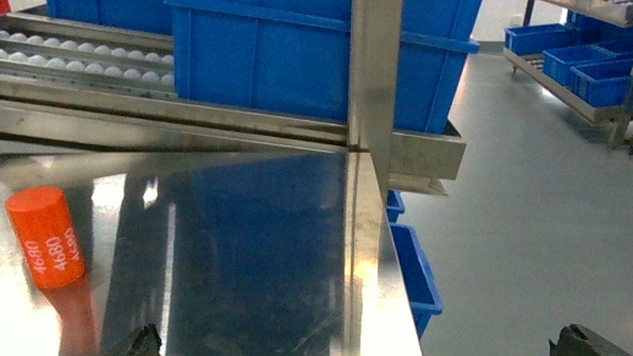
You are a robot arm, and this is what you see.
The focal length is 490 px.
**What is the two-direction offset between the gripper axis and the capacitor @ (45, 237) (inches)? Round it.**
10 left; 6 down

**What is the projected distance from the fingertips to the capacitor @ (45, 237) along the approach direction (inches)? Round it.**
11

